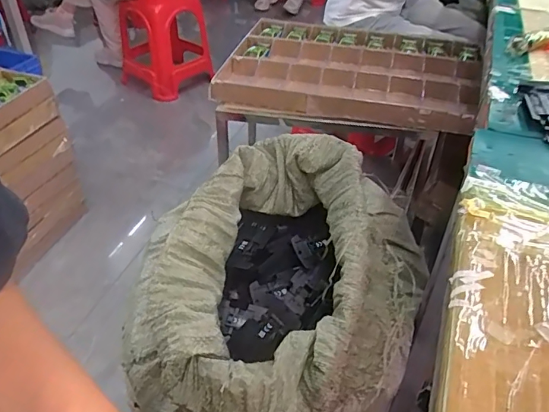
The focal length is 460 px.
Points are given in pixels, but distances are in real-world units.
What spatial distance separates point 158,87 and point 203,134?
1.056 feet

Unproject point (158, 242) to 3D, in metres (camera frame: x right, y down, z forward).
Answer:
(-0.144, 0.046, 0.578)

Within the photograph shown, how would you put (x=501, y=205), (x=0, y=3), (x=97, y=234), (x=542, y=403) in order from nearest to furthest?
(x=542, y=403)
(x=501, y=205)
(x=97, y=234)
(x=0, y=3)

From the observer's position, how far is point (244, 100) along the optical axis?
106.6cm

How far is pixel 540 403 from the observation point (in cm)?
21.7

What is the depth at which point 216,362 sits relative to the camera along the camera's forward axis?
0.400m

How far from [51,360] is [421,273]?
0.497 meters

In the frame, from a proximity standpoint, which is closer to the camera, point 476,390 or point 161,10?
point 476,390

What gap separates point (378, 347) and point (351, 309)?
0.075 metres

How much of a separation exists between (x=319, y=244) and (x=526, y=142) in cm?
26.0

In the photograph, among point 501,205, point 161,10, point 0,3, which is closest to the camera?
point 501,205

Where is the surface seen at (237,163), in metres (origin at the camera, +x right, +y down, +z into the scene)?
(-0.046, -0.052, 0.571)

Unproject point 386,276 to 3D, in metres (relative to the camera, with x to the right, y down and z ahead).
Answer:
(0.129, 0.082, 0.535)

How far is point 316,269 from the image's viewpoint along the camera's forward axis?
22.69 inches

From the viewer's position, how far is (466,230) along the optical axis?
311 mm

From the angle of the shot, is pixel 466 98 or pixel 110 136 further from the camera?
pixel 110 136

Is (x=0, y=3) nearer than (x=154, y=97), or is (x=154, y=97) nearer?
(x=0, y=3)

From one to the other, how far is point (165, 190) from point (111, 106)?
0.793 metres

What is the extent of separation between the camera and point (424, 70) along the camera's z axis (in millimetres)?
1158

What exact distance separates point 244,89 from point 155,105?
3.832 ft

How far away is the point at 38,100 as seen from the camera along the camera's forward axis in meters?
1.265

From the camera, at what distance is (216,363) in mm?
400

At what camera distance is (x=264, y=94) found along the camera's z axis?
1.048 meters
